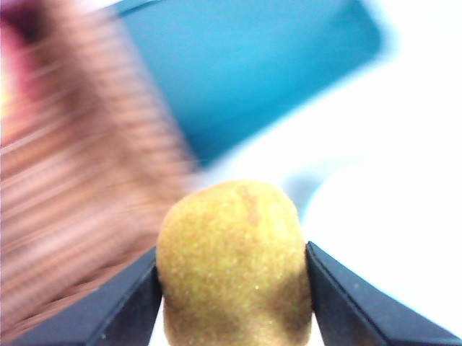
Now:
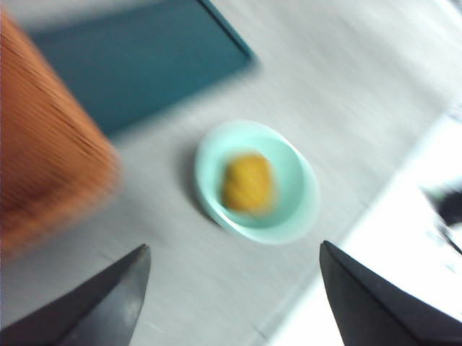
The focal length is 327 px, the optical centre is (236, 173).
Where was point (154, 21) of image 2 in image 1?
out of view
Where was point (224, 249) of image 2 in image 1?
hidden
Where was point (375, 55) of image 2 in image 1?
out of view
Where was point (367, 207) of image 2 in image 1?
out of view
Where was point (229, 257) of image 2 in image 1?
hidden
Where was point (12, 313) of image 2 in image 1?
out of view
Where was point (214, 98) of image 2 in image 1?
[321, 99]
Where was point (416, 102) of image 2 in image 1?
out of view
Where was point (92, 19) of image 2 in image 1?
out of view
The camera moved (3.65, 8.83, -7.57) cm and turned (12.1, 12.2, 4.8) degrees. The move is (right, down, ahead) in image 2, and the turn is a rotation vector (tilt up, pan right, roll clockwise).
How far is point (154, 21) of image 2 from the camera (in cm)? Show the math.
In image 1: out of view, so can't triangulate
Depth by eye ≈ 42.1 cm
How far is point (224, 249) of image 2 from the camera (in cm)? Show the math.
In image 1: hidden, so can't triangulate
Depth by eye ≈ 33.7 cm
